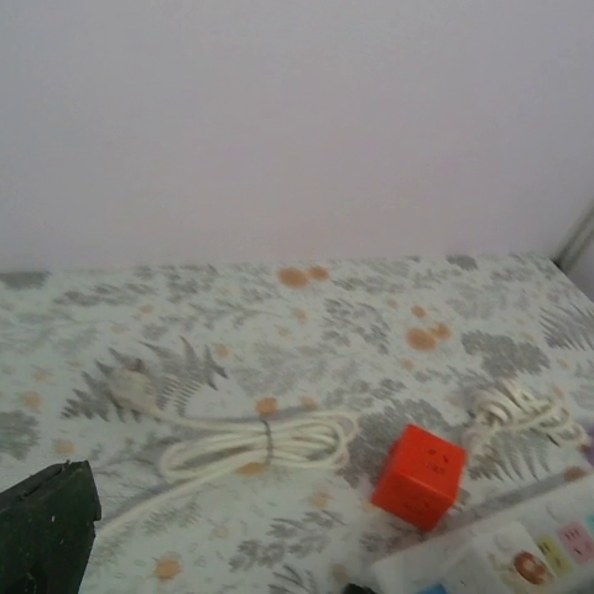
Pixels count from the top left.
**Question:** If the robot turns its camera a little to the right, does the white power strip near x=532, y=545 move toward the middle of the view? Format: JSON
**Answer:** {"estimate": "yes"}

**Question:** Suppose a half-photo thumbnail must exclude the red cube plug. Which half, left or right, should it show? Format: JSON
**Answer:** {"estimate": "left"}

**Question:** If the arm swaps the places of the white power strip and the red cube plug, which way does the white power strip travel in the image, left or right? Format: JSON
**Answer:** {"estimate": "left"}

